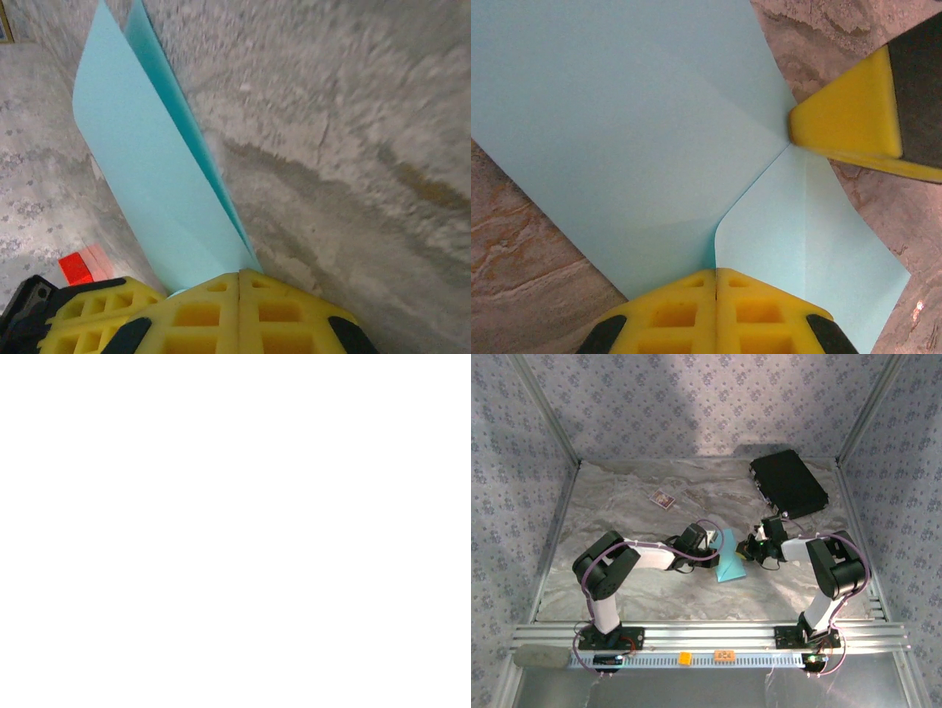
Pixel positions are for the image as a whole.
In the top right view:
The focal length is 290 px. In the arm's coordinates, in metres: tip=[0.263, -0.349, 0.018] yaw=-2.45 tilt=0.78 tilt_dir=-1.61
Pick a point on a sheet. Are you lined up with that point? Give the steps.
Sheet: at (633, 132)
Spot straight below the gripper: (709, 283)
Gap right in the picture ~ -0.027 m
Gap up in the picture ~ 0.047 m
Picture right, in the arm's axes = (cos(yaw), sin(yaw)) = (cos(-2.45), sin(-2.45)) = (-0.770, -0.638)
Picture up, in the arm's axes = (-sin(yaw), cos(yaw)) = (0.638, -0.770)
Move = gap right * picture right + gap up * picture up = -0.027 * (-0.770, -0.638) + 0.047 * (0.638, -0.770) = (0.051, -0.019) m
Goal = tip + move = (0.263, -0.349) + (0.051, -0.019) = (0.314, -0.368) m
Distance to move = sqrt(0.051**2 + (-0.019)**2) = 0.054 m
Lined up (within 0.02 m)? 0.054 >= 0.02, so no
